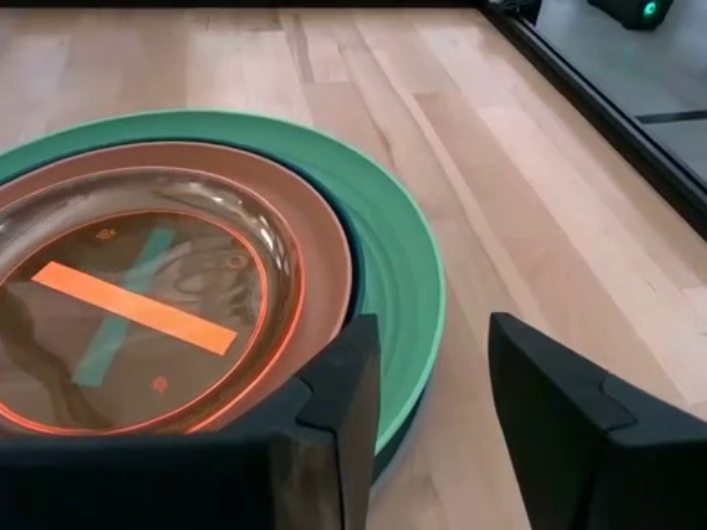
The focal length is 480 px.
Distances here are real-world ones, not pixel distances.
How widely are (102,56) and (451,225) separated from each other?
341 millimetres

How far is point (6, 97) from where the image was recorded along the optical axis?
0.372m

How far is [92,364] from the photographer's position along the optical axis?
0.646ft

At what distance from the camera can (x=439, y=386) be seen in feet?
0.753

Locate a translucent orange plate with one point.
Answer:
(105,318)

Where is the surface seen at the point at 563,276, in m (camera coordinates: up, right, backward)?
(-0.007, 0.128, -0.284)

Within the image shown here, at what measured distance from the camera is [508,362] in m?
0.088

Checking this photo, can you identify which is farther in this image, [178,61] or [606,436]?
[178,61]

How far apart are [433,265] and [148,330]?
0.437 feet

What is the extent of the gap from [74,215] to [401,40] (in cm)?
37.8

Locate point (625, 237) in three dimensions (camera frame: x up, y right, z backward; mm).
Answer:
(18, 184, -311)

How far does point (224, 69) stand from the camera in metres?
0.426

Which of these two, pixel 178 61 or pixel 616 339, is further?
pixel 178 61

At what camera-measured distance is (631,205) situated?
13.20 inches

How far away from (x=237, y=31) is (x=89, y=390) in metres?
0.405

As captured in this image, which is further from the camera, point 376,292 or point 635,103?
point 635,103

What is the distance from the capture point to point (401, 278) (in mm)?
241

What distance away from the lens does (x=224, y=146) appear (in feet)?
0.890
